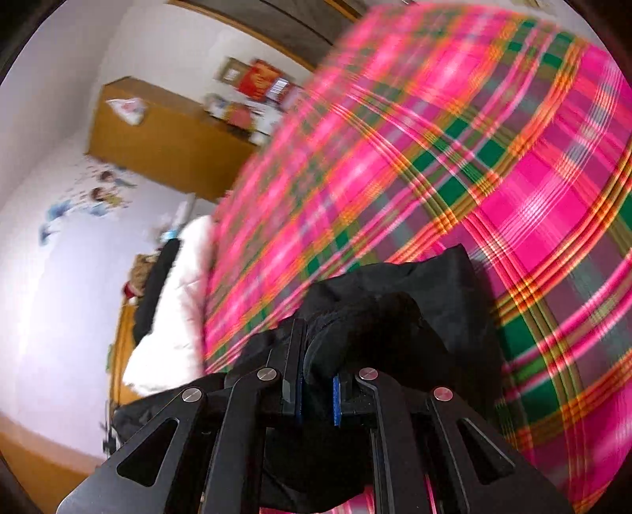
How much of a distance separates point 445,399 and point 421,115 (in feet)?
1.382

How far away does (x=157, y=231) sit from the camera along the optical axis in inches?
65.47

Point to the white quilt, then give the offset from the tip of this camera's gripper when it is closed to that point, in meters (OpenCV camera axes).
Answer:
[178, 297], offset (-0.578, 0.097, 0.779)

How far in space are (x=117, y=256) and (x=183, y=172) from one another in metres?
1.122

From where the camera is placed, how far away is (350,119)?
0.504 metres

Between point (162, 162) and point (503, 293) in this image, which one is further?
point (162, 162)

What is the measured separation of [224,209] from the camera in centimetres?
123.2

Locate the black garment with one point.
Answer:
(395, 316)

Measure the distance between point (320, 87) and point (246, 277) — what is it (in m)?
0.730

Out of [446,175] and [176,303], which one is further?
[176,303]

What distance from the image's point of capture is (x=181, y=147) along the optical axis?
1.880 metres

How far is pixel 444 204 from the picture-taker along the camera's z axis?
27.2 cm

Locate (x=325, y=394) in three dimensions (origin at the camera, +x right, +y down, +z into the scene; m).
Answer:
(0.004, 0.051, 0.086)

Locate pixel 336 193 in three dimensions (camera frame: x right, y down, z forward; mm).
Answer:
(44, -144, 466)

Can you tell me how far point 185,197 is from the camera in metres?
2.263

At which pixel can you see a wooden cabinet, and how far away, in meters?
(158, 135), 1.691 meters

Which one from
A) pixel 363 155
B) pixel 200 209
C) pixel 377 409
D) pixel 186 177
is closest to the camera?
pixel 377 409

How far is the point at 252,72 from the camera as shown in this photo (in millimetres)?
1768

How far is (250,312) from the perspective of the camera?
2.059 ft

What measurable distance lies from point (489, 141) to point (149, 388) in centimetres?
122.9
